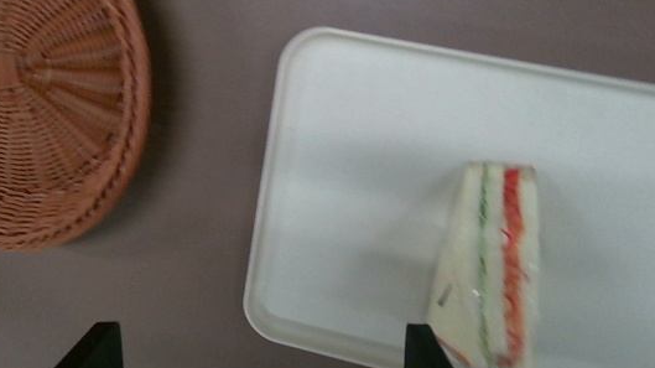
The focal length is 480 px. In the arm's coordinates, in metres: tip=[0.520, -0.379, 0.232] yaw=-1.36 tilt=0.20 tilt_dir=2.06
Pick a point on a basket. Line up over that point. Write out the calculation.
Basket: at (10, 71)
Where the gripper would land: (341, 178)
Gap right in the image ≈ -0.278 m
Gap up in the image ≈ 0.086 m
Image right, in the arm's axes = (cos(yaw), sin(yaw)) = (cos(-1.36), sin(-1.36)) = (0.209, -0.978)
Image up, in the arm's axes = (-sin(yaw), cos(yaw)) = (0.978, 0.209)
Move = gap right × image right + gap up × image up = -0.278 × (0.209, -0.978) + 0.086 × (0.978, 0.209) = (0.026, 0.290) m
Goal = tip + move = (0.520, -0.379) + (0.026, 0.290) = (0.546, -0.089) m
Distance to move = √(0.026² + 0.290²) = 0.291 m
Lined up before the move (within 0.02 m)? 0.291 ≥ 0.02, so no
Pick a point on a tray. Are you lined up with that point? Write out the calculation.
Tray: at (349, 145)
Where the gripper would land: (341, 178)
Gap right in the image ≈ 0.007 m
Gap up in the image ≈ 0.026 m
Image right, in the arm's axes = (cos(yaw), sin(yaw)) = (cos(-1.36), sin(-1.36)) = (0.209, -0.978)
Image up, in the arm's axes = (-sin(yaw), cos(yaw)) = (0.978, 0.209)
Move = gap right × image right + gap up × image up = 0.007 × (0.209, -0.978) + 0.026 × (0.978, 0.209) = (0.027, -0.001) m
Goal = tip + move = (0.520, -0.379) + (0.027, -0.001) = (0.547, -0.380) m
Distance to move = √(0.027² + (-0.001)²) = 0.027 m
Lined up (within 0.02 m)? 0.027 ≥ 0.02, so no
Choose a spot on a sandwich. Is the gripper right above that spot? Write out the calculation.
Sandwich: at (488, 265)
Where the gripper would land: (341, 178)
Gap right in the image ≈ 0.115 m
Gap up in the image ≈ -0.064 m
Image right, in the arm's axes = (cos(yaw), sin(yaw)) = (cos(-1.36), sin(-1.36)) = (0.209, -0.978)
Image up, in the arm's axes = (-sin(yaw), cos(yaw)) = (0.978, 0.209)
Move = gap right × image right + gap up × image up = 0.115 × (0.209, -0.978) + (-0.064) × (0.978, 0.209) = (-0.039, -0.126) m
Goal = tip + move = (0.520, -0.379) + (-0.039, -0.126) = (0.481, -0.505) m
Distance to move = √((-0.039)² + (-0.126)²) = 0.132 m
Lined up (within 0.02 m)? 0.132 ≥ 0.02, so no
